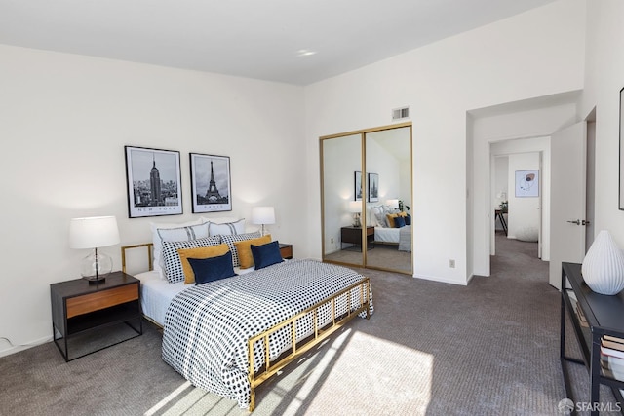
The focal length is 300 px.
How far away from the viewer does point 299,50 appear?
13.1ft

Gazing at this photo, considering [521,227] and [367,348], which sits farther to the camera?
[521,227]

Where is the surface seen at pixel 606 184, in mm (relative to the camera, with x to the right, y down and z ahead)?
(2411, -191, 2488)

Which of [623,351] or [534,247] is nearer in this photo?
[623,351]

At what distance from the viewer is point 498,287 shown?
4.18 meters

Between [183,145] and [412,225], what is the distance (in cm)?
351

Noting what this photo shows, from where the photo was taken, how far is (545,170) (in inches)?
242

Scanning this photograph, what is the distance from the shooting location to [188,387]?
2205 millimetres

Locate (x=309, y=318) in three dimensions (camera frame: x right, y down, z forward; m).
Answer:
(-0.02, 0.92, 2.53)

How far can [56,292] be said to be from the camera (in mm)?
2771

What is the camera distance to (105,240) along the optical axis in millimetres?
2934

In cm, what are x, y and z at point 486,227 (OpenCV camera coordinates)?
(274, 31, 480)

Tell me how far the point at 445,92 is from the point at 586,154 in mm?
1800

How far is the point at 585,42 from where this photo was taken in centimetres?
329

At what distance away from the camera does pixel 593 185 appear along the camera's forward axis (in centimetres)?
356

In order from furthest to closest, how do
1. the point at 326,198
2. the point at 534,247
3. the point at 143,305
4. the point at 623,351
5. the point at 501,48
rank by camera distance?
1. the point at 534,247
2. the point at 326,198
3. the point at 501,48
4. the point at 143,305
5. the point at 623,351

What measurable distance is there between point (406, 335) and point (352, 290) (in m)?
0.63

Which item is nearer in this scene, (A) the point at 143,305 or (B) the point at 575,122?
(A) the point at 143,305

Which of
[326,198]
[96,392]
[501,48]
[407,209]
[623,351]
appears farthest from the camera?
[326,198]

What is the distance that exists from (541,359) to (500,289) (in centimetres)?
185

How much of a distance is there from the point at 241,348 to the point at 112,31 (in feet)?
10.5

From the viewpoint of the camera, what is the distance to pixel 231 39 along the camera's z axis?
349 centimetres

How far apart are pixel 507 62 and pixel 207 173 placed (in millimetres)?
4130
